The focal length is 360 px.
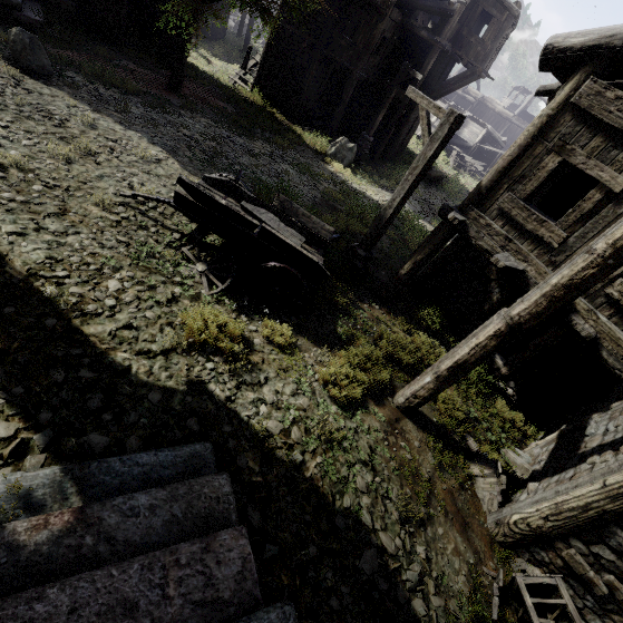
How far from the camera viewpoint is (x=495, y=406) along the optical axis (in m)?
8.45

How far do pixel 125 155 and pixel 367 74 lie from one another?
15.5 m

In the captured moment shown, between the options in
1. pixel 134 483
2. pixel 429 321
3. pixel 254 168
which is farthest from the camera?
pixel 254 168

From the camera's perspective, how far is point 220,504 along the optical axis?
11.0 ft

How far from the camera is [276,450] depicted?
4566 mm

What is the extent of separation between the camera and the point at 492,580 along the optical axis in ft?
16.1

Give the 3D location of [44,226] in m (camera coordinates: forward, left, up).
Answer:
(5.47, 4.17, 1.32)

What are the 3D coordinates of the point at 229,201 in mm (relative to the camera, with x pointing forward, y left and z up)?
(7330, 1717, 2295)

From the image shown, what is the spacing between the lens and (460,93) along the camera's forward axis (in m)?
42.9

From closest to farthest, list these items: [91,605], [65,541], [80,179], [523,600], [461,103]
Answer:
[91,605]
[65,541]
[523,600]
[80,179]
[461,103]

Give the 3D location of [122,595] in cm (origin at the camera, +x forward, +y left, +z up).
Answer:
(244, 127, -191)

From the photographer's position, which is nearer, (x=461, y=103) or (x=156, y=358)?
(x=156, y=358)

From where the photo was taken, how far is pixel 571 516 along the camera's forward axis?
4.68m

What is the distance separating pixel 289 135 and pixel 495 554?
1681 centimetres

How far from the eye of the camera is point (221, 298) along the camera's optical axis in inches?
245

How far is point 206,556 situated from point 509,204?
744 centimetres

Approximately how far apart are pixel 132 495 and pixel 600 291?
24.8 feet

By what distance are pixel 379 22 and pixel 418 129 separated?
1889 cm

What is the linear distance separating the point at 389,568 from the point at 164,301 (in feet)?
15.3

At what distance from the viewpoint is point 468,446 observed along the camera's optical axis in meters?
6.82

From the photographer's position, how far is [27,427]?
3.44 metres

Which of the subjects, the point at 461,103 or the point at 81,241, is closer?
the point at 81,241

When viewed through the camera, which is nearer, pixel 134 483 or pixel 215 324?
pixel 134 483
